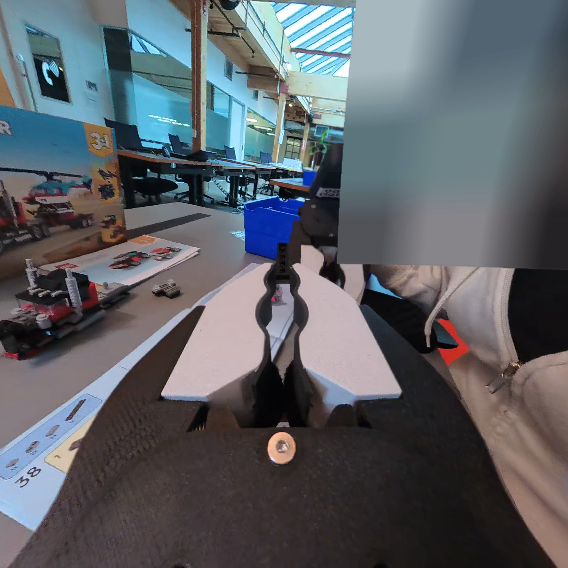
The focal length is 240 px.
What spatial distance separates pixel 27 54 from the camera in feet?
10.784

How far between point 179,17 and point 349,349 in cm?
714.1

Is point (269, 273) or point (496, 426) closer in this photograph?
point (269, 273)

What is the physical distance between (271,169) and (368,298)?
16.539 feet

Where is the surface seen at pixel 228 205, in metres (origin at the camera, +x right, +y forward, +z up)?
(-1.018, 4.398, 1.450)

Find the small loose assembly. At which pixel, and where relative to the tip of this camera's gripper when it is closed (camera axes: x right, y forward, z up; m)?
[166,289], offset (-0.158, 0.177, -0.017)

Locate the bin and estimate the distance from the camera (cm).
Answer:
(267, 227), 47.4 cm

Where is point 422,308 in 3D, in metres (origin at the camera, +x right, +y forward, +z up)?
(0.213, 0.367, -0.038)

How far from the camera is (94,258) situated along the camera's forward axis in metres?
0.376

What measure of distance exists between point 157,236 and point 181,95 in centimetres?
612.2

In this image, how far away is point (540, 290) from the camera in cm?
18.6

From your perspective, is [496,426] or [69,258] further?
[69,258]

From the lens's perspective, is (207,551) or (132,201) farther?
(132,201)

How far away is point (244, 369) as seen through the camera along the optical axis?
0.229 feet

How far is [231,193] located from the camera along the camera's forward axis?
426.5cm

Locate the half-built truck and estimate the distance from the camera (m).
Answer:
(49,310), 0.210 m

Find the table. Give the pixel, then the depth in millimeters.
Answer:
[190,233], 574 millimeters

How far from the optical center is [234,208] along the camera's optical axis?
4.297 metres

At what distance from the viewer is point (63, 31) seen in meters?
3.583

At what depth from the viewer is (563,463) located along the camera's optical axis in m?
0.156

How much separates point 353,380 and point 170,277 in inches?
14.27
